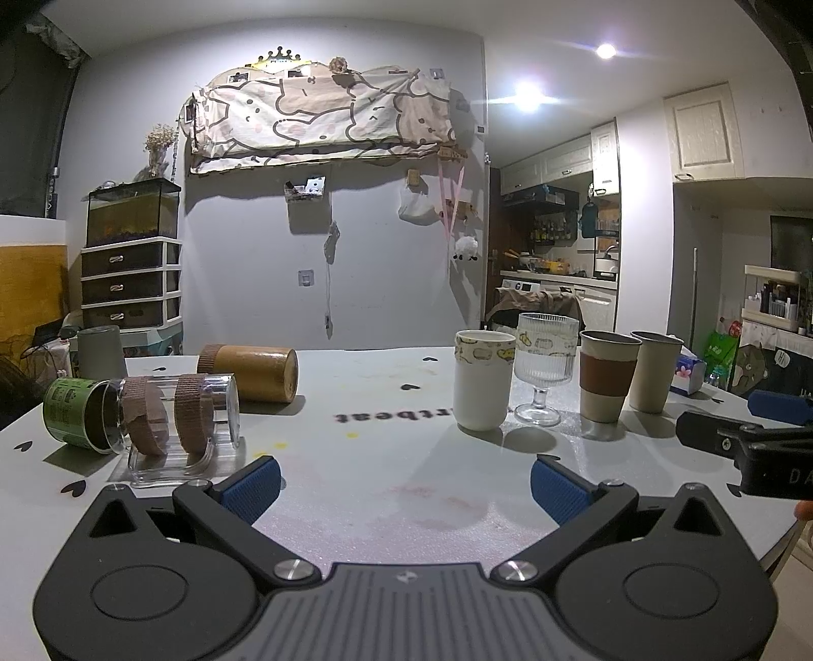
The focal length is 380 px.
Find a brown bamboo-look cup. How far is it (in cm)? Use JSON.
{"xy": [249, 373], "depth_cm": 43.1}
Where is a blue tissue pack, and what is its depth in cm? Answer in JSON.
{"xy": [689, 373], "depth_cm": 49.8}
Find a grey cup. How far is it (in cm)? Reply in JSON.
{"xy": [99, 351], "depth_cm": 34.8}
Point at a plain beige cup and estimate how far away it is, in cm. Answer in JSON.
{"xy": [653, 370], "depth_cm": 43.1}
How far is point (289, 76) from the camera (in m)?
1.028
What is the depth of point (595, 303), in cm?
216.6
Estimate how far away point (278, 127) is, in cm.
106.5
